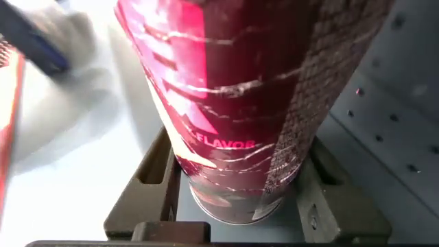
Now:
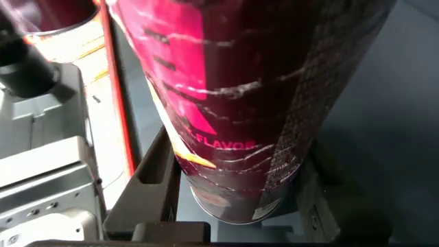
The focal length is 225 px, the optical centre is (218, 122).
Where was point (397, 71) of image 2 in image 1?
hidden
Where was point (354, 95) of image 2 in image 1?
hidden
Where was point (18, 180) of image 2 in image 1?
out of view
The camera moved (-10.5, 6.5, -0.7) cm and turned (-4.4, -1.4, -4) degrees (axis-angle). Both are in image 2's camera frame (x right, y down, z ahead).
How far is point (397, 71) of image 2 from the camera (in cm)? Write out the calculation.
Match in image 1: hidden, so can't triangulate
Estimated depth ~ 18.8 cm
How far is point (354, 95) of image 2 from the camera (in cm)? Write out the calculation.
Match in image 1: hidden, so can't triangulate
Estimated depth ~ 18.4 cm
